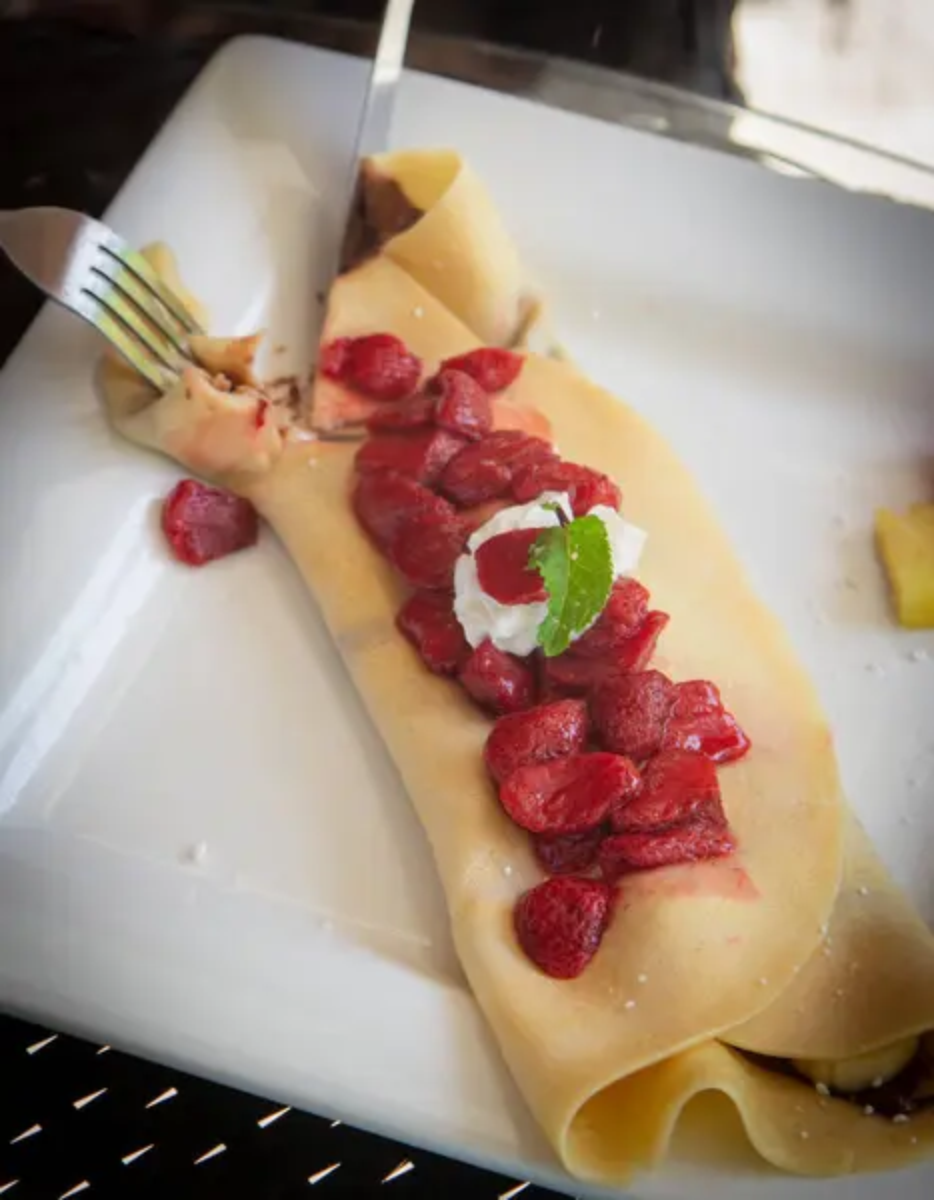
> From the fork tine located at (x=133, y=321), how far is the whipped cream dollop located at (x=529, y=617) (inches)? Roughly is fine. Digits only.
5
> Which one is more in the foreground, the sliced strawberry located at (x=569, y=793) or the fork tine located at (x=133, y=321)?
sliced strawberry
> What's the z-distance of the green mint leaf located at (x=573, y=579) from the camera (inches)? Roughly is fine. Digits only.
18
> How long is the green mint leaf located at (x=573, y=579) in reality (inches)? Roughly is fine. Digits only.
1
